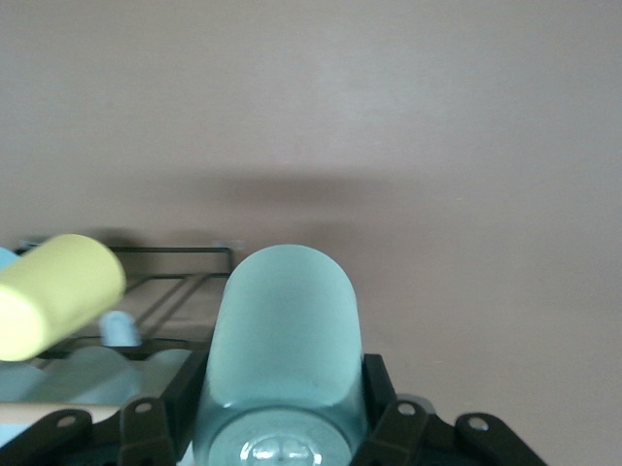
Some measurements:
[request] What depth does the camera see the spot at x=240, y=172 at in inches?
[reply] 15
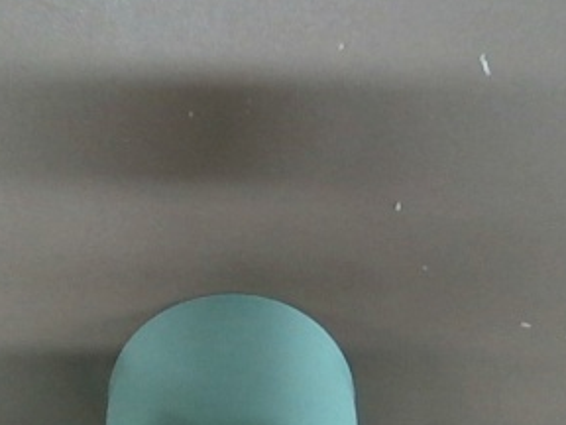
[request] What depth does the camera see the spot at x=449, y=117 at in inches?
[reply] 8
